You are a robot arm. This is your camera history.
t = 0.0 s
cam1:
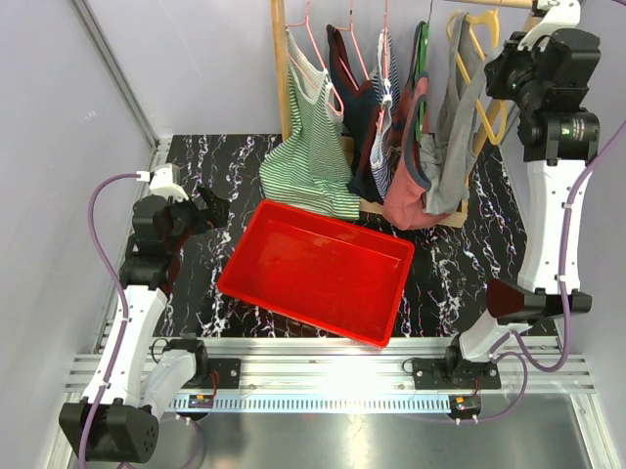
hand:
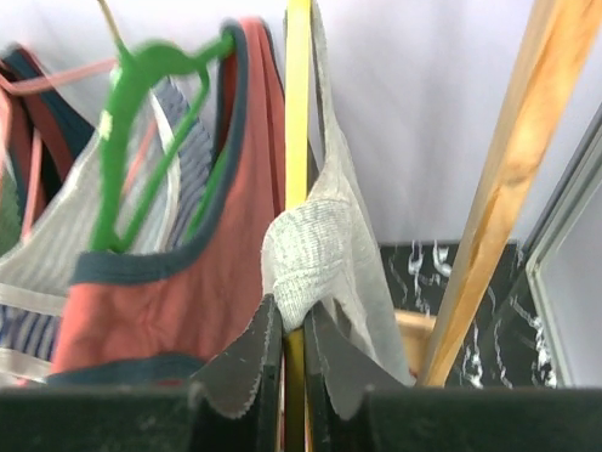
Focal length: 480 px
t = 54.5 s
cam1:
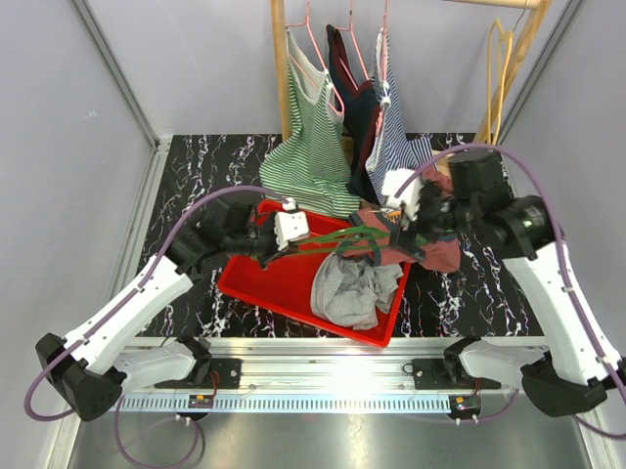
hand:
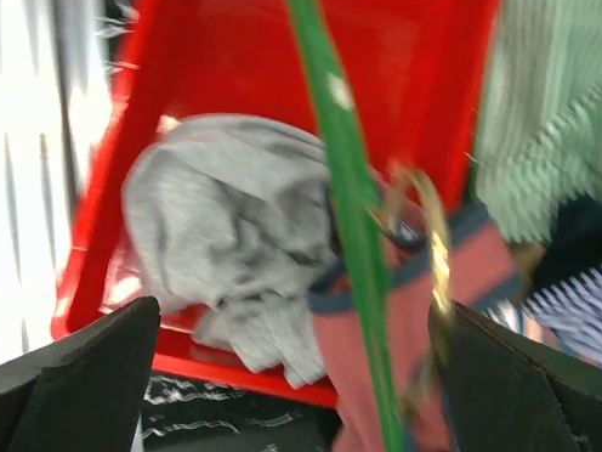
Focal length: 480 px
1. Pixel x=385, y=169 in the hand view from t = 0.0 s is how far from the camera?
It's 609 mm away.
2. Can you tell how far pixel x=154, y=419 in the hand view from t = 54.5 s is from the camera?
It's roughly 427 mm from the lens.
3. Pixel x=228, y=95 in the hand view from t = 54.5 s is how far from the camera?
Around 449 mm.
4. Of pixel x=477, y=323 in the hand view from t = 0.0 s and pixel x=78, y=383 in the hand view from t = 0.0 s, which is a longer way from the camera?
The farther one is pixel x=477, y=323 in the hand view from t = 0.0 s.
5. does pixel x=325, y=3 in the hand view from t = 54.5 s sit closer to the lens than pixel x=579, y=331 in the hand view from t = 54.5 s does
Nope.
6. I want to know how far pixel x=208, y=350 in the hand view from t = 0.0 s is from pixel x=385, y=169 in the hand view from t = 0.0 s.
Best guess: 364 mm.
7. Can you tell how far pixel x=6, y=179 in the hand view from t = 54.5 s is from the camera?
Close to 416 mm.
